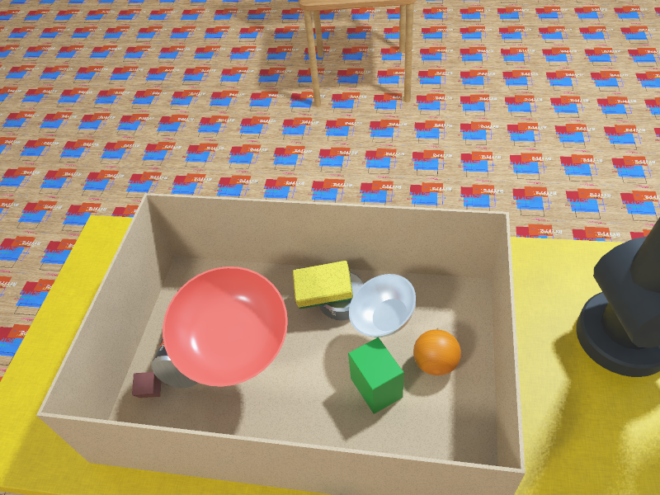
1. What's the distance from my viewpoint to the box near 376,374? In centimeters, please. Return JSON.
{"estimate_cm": 83.1}
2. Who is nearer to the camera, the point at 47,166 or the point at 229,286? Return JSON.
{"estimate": "point at 229,286"}
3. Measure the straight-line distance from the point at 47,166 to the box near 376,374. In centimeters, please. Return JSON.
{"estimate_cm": 202.8}
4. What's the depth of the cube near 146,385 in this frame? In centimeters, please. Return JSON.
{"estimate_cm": 90.1}
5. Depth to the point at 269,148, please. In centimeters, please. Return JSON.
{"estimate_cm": 232.8}
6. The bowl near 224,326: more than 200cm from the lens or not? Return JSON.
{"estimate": false}
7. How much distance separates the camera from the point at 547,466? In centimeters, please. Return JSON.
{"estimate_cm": 81.4}
